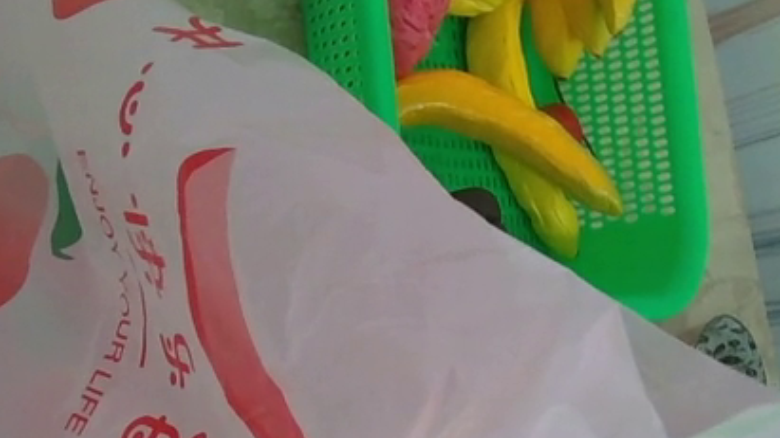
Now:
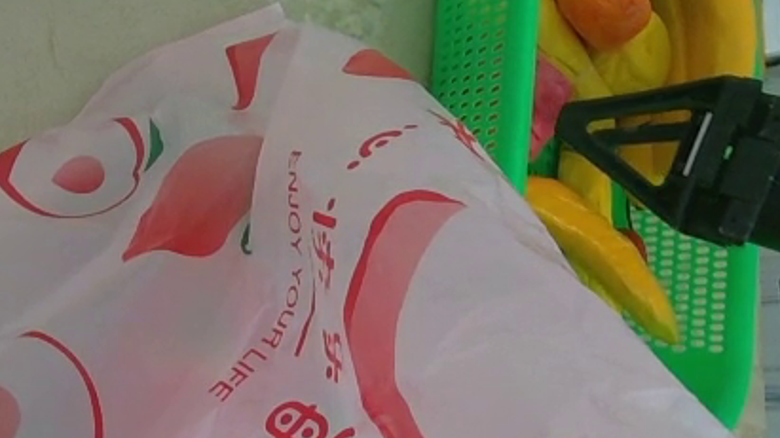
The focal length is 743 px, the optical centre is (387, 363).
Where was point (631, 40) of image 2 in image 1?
out of view
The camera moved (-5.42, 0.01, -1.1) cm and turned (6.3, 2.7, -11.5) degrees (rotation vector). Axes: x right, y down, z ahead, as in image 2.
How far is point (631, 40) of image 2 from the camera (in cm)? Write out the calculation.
Match in image 1: out of view, so can't triangulate
Estimated depth ≈ 45.4 cm
